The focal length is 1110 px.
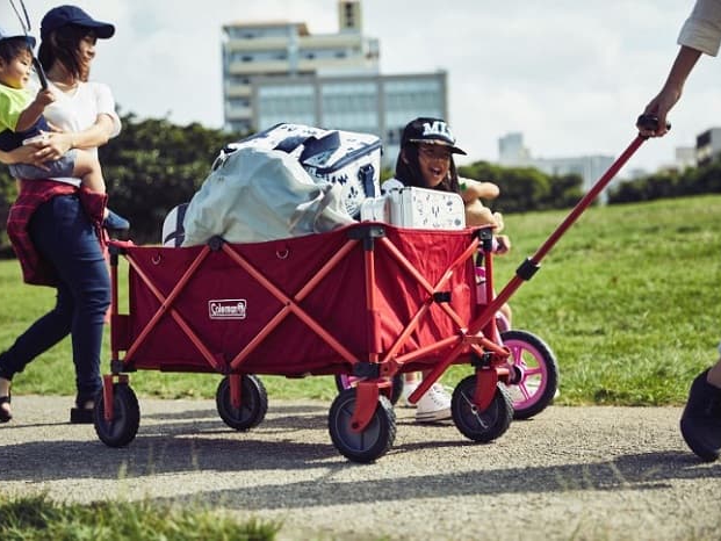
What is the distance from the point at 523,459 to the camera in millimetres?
4080

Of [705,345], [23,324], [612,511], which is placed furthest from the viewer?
[23,324]

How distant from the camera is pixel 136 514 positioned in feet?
10.1

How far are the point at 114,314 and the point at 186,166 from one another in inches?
1701

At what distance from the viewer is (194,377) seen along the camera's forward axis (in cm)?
811

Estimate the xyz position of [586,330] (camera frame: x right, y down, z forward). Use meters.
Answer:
(1.90, 0.50, 9.30)

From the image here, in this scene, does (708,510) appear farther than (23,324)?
No

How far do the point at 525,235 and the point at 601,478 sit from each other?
16.6m

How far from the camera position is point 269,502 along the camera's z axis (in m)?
3.42

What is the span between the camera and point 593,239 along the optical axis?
16.8m

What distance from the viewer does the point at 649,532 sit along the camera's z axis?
9.38 feet

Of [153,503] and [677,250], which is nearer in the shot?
[153,503]

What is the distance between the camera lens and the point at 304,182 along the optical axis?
4324 millimetres

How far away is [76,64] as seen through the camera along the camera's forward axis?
5.46 m

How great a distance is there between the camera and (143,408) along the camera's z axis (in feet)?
21.4

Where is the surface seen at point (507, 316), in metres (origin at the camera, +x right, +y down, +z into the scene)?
(0.79, 0.25, 5.92)

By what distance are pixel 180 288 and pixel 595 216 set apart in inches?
741

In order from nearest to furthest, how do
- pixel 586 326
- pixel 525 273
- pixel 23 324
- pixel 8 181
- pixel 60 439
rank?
pixel 525 273 → pixel 60 439 → pixel 586 326 → pixel 23 324 → pixel 8 181

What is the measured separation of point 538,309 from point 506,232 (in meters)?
10.9

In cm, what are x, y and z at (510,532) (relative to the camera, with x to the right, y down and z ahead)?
(39, 69, 291)

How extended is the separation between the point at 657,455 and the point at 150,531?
198 cm

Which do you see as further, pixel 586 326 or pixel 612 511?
pixel 586 326

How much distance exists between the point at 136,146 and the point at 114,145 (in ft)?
3.64
